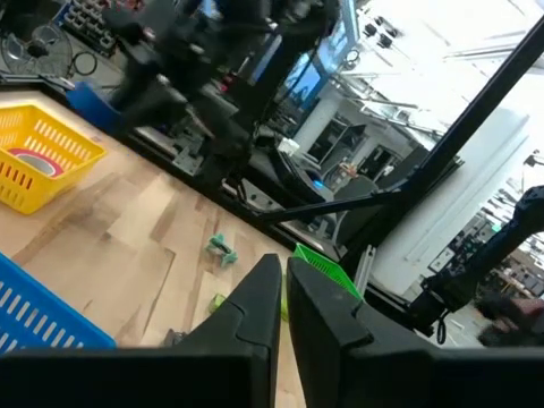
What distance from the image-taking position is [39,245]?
387 mm

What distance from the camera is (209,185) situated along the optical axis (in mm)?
810

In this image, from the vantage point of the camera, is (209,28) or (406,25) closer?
(209,28)

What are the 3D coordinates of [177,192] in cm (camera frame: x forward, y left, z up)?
(77.0, 20.2, 2.5)

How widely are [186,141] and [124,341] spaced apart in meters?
0.599

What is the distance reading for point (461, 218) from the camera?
3542 millimetres

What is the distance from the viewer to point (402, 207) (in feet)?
2.645

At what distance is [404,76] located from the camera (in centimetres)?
431.1

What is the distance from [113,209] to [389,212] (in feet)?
1.867

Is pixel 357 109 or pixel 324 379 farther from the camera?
pixel 357 109

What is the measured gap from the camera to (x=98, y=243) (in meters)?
0.457

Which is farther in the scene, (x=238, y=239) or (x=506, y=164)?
(x=506, y=164)

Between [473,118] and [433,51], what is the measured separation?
4017mm

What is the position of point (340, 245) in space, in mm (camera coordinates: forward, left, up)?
(948, -173, -106)

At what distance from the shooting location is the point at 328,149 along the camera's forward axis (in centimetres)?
436.9

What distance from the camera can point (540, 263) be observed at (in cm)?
372.5

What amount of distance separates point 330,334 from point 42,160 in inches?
19.81
